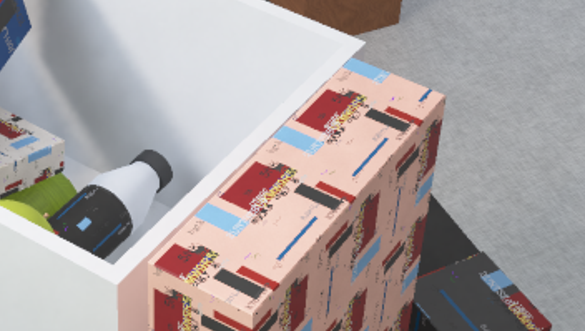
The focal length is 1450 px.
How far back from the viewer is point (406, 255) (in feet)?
2.712

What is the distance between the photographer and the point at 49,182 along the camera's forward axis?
3.320 ft

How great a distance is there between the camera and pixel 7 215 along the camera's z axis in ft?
2.582

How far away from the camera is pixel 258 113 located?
39.35 inches

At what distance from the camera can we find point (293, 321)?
27.54 inches

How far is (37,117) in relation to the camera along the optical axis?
3.751ft

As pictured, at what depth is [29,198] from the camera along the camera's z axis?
0.999 m

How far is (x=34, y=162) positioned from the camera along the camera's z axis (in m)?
0.987
